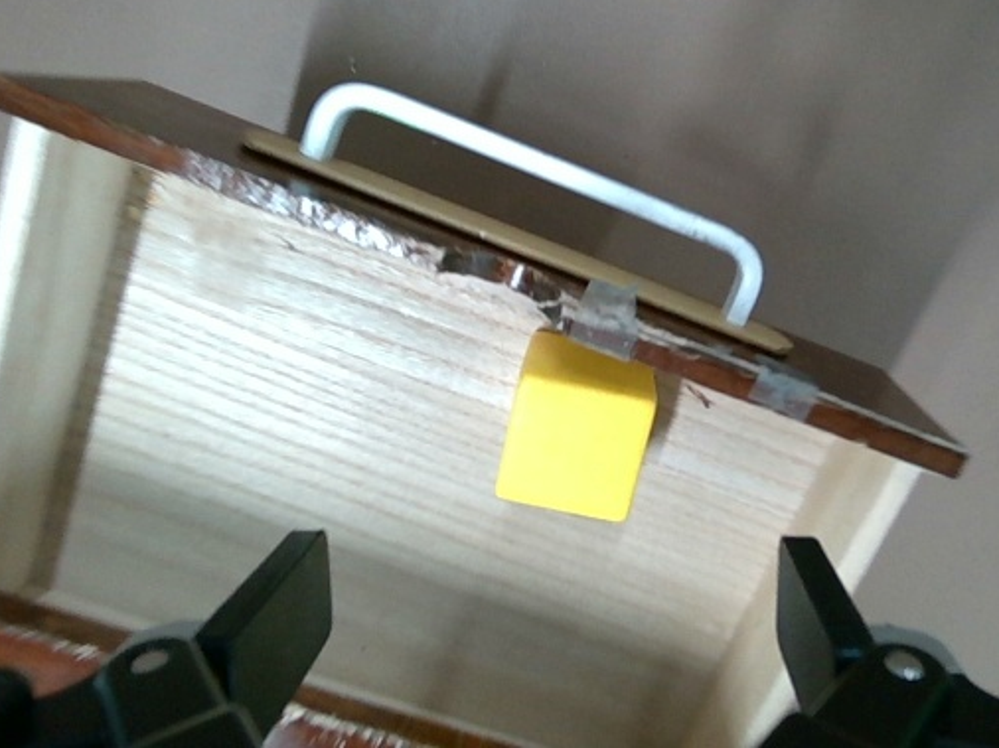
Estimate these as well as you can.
how far left or right do the fingers have to go to be in line with the handle left by 0.079 meters
vertical distance from gripper axis to the handle (gripper frame)? up by 0.107 meters
How far ahead of the fingertips is the handle, measured along the gripper's pointing direction? 0.105 meters
how far the yellow block from gripper fingers 0.102 meters
